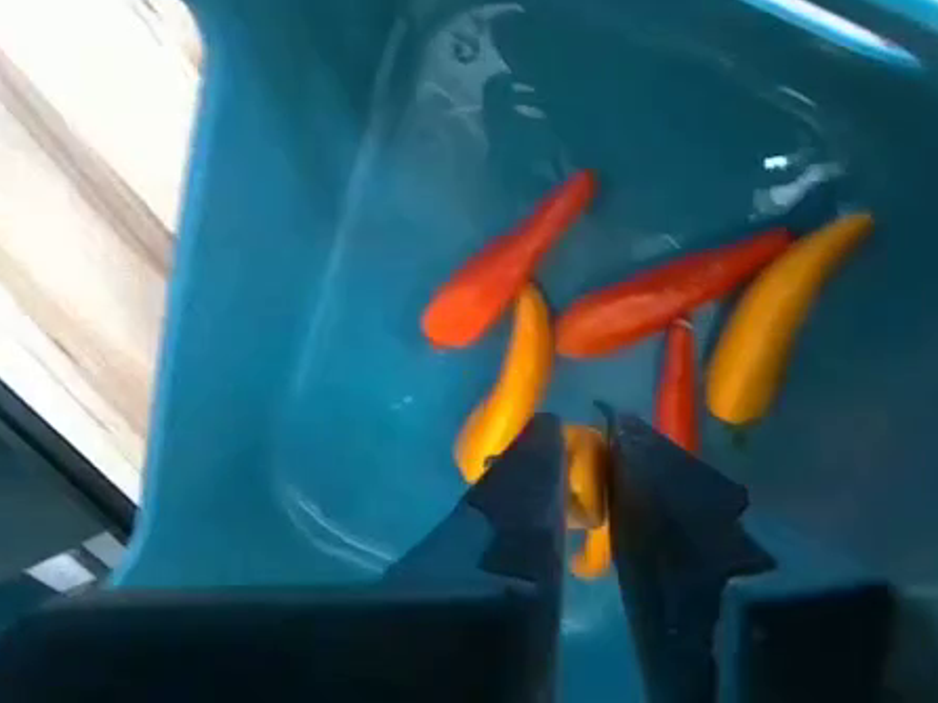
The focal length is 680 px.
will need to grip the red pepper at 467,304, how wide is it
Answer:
Around 0.012 meters across.
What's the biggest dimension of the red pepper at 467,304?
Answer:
Approximately 0.055 meters.
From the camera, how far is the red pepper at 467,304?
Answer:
Roughly 0.163 meters.
